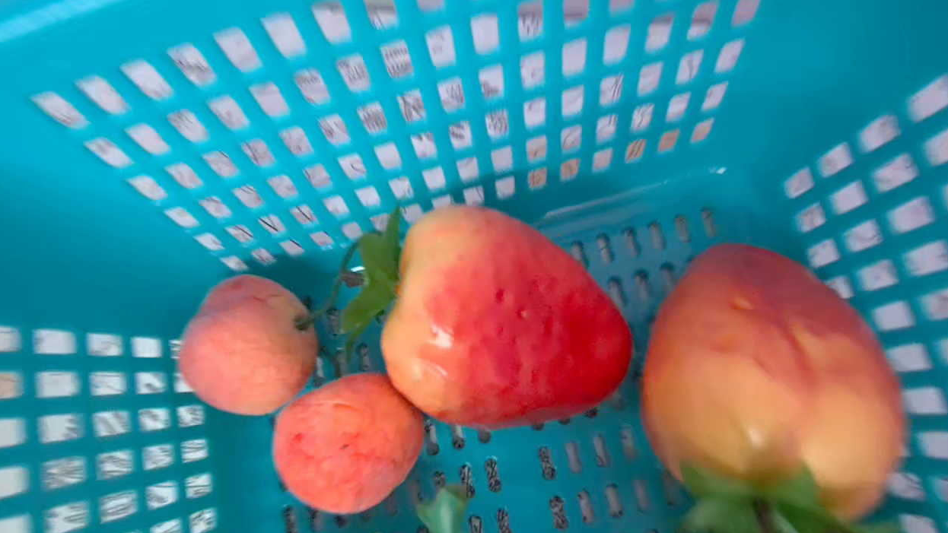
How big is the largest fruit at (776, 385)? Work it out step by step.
True size ≈ 5.3 cm
Edge pixels: (753, 482), (805, 269)
Size in the image = √((805 - 753)² + (482 - 269)²) = 219 px
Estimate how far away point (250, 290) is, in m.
0.159
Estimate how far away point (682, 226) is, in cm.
17.2
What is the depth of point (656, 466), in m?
0.164
